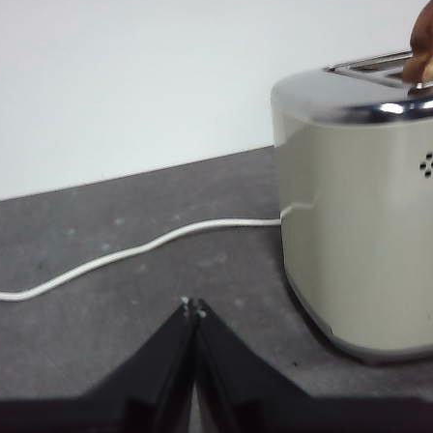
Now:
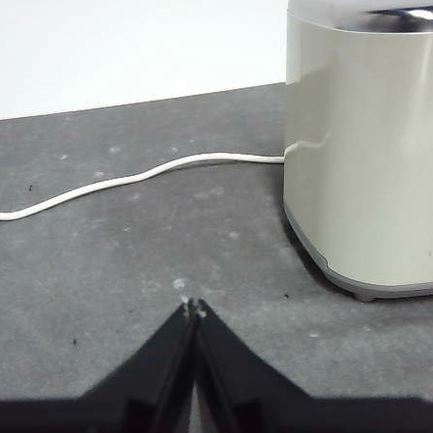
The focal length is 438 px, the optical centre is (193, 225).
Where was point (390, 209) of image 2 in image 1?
[384, 277]
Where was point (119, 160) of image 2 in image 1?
[124, 232]
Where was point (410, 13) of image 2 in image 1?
[379, 108]
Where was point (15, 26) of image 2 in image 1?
[23, 112]
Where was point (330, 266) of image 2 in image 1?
[333, 331]
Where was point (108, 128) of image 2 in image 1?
[113, 200]
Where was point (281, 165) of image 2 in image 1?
[279, 228]
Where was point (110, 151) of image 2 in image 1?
[116, 223]
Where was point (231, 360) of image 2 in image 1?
on the gripper
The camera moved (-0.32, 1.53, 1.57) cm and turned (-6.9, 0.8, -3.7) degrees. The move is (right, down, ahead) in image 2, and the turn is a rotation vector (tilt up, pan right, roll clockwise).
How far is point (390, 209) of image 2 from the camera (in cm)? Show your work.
In image 1: (384, 277)
Lens distortion: small
Corrected for the turn = (384, 277) rotated by (6.9, -0.8, 3.7) degrees = (373, 236)
Parallax in y = 236 - 209 = 27 px
Pixels from centre = 236 - 225 = 11 px
Depth = (focal length × move down - pixels from centre × move ahead) / parallax = (438 × 1.53 - 11 × 1.57) / 27 = (670.14 - 17.27) / 27 = 652.87 / 27 = 24.2 cm
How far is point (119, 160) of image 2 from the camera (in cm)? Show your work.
In image 1: (124, 232)
Lens distortion: small
Corrected for the turn = (124, 232) rotated by (6.9, -0.8, 3.7) degrees = (119, 174)
Parallax in y = 174 - 160 = 14 px
Pixels from centre = 174 - 225 = -51 px
Depth = (focal length × move down - pixels from centre × move ahead) / parallax = (438 × 1.53 - (-51) × 1.57) / 14 = (670.14 - (-80.07)) / 14 = 750.21 / 14 = 53.6 cm
